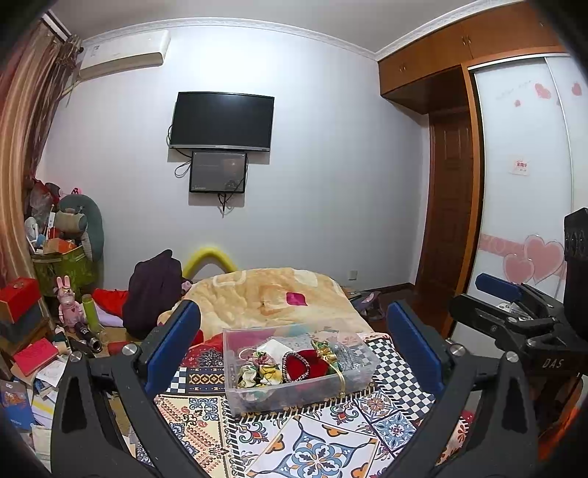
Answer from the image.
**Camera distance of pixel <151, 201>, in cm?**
139.8 cm

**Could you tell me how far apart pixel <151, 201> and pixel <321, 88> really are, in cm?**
163.7 cm

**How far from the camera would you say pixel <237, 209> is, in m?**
1.628 m

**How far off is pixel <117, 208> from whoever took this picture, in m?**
1.305 m

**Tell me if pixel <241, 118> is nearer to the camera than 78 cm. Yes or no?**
No

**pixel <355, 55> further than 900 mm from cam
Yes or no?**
Yes

